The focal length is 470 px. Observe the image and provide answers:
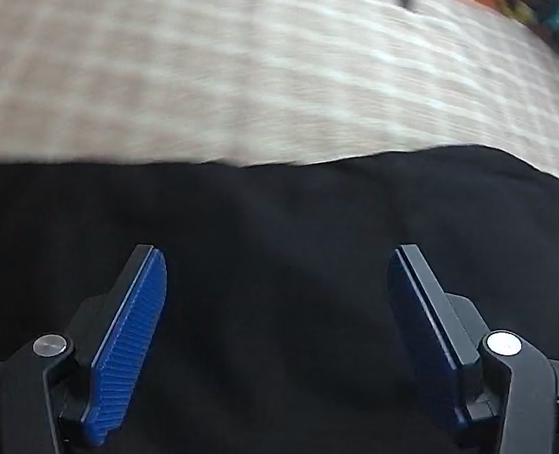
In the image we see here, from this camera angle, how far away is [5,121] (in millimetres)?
250

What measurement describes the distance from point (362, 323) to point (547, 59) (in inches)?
18.85

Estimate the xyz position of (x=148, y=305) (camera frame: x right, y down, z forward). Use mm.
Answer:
(-32, 20, 112)

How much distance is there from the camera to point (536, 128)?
0.429 meters

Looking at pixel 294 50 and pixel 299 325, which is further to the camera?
pixel 294 50

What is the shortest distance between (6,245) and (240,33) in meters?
0.238

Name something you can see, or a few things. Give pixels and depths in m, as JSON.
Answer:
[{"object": "black pants", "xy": [287, 312], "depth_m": 0.259}, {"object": "checked bedspread", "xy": [136, 56], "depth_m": 0.302}]

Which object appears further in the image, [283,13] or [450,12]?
[450,12]

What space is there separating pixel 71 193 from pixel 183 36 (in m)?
0.157

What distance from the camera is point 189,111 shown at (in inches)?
11.75

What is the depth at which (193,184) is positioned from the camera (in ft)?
0.882

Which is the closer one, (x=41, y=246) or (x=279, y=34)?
(x=41, y=246)

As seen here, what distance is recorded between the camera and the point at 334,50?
369 millimetres

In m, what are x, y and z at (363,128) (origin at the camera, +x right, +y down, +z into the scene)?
(0.064, -0.073, 0.342)

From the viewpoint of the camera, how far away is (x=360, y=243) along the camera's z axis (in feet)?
0.948

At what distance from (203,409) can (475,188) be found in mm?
248

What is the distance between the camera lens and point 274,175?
0.943ft

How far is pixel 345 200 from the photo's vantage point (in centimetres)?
29.6
